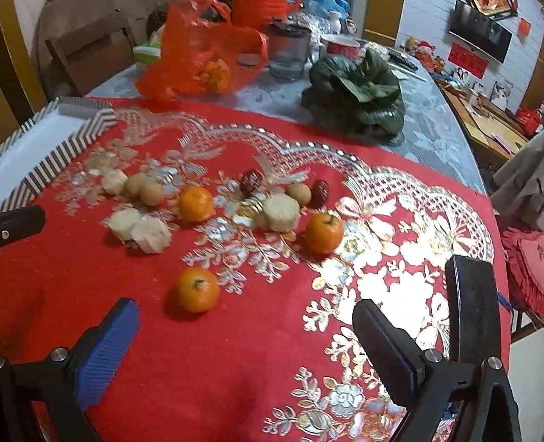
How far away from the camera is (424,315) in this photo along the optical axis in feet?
0.633

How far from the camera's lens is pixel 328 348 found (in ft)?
0.578

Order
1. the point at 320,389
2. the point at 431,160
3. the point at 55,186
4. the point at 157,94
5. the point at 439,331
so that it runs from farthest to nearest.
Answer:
1. the point at 157,94
2. the point at 431,160
3. the point at 55,186
4. the point at 439,331
5. the point at 320,389

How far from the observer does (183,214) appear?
22.2 cm

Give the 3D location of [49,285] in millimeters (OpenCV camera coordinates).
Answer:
(-218, 65, 176)

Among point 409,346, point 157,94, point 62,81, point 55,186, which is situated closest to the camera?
point 409,346

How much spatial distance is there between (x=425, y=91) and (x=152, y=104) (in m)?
0.651

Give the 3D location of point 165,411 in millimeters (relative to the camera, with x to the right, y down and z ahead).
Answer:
(-73, 139, 136)

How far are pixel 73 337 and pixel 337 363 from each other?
8.70 inches

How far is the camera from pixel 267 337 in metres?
0.179

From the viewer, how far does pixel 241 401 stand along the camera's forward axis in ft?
0.486

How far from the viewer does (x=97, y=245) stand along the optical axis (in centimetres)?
21.0

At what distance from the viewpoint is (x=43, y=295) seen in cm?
16.9

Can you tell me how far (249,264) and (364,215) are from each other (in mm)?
129

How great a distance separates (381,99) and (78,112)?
0.512m

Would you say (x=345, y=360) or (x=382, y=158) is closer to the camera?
(x=345, y=360)

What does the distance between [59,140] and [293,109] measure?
406 millimetres

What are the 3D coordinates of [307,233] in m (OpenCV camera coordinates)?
(0.031, 0.011, 0.216)

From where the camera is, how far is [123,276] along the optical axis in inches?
7.68

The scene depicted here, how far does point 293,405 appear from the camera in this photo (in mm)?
149

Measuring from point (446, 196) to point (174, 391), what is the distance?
372 millimetres

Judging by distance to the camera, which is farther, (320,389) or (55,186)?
(55,186)

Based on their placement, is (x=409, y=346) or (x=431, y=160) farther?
(x=431, y=160)
